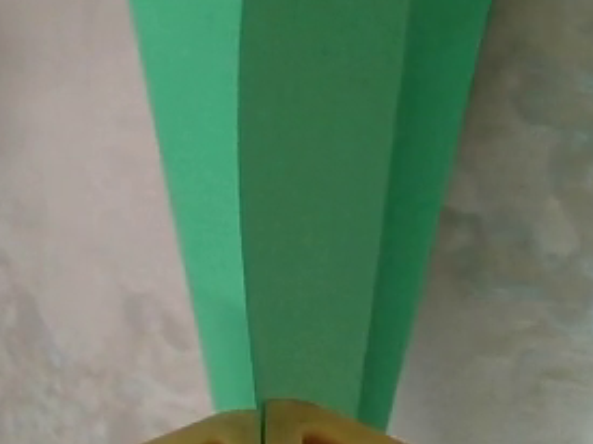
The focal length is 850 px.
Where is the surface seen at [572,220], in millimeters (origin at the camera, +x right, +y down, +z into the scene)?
(49, 0, 155)

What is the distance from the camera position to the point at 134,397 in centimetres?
28.2

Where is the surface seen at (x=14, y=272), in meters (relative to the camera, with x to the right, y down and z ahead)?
(-0.109, 0.019, 0.326)

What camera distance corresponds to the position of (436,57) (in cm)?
14.8

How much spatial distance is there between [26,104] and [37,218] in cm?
4.1

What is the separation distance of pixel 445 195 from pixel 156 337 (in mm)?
123

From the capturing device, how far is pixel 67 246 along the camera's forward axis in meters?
0.290

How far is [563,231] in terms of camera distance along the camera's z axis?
0.157m

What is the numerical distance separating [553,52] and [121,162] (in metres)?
0.145

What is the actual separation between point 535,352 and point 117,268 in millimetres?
145

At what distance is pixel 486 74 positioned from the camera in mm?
159

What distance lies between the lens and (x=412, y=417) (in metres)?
0.195

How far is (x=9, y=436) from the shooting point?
0.365 meters

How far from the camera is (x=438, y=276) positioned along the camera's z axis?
0.180 m

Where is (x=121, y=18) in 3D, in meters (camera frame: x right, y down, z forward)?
(-0.050, -0.058, 0.237)

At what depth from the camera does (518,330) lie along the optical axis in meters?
0.170
